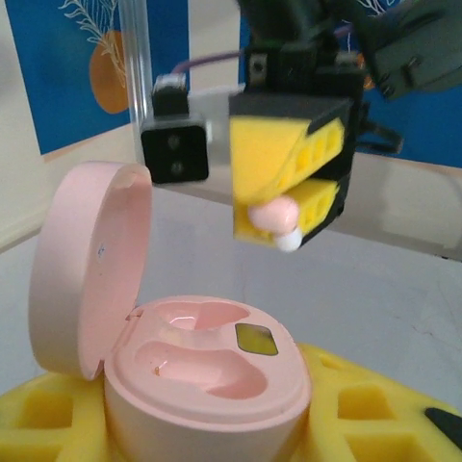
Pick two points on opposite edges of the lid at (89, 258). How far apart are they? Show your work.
Real span ≈ 3.6 cm
Endpoints: (65, 373), (110, 162)
Span in pixels = √((110 − 65)² + (373 − 162)²) = 216 px
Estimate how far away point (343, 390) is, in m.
0.07
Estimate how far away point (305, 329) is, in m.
0.47
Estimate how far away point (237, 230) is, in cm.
16.6
